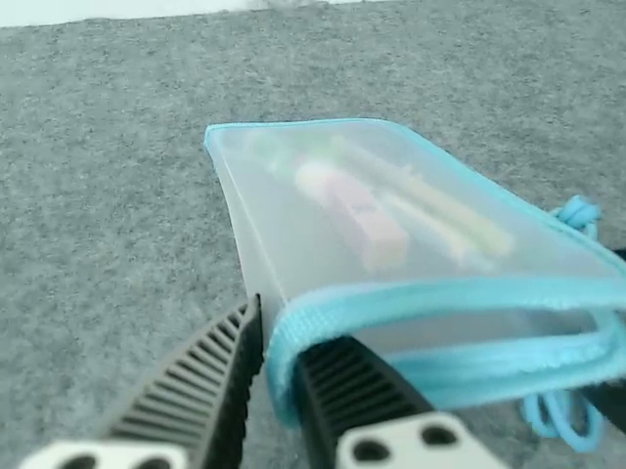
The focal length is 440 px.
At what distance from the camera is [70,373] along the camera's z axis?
19.7cm

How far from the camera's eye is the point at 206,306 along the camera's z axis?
0.213 meters

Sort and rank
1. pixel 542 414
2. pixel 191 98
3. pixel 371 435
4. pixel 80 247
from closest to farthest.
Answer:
pixel 371 435 < pixel 542 414 < pixel 80 247 < pixel 191 98

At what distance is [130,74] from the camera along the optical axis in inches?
11.90

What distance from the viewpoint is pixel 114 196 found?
24.7 cm

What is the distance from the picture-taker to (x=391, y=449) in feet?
0.234

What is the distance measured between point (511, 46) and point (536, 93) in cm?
5.1

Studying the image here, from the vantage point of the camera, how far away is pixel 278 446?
181mm

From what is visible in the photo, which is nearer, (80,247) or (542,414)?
(542,414)

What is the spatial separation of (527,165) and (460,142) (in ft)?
0.136

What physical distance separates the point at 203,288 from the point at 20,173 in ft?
0.450

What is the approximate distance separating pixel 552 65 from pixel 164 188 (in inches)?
10.88

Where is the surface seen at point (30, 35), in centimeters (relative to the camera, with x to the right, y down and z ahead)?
(-20.8, -14.9, 32.6)

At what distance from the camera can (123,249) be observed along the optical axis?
22.9 centimetres

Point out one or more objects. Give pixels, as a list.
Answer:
- blue cord (578,210)
- pouch (293,226)
- stationery (362,214)

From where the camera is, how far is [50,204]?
24.5 centimetres

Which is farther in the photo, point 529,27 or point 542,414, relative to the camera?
point 529,27

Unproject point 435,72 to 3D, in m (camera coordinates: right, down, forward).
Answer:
(0.087, -0.115, 0.310)
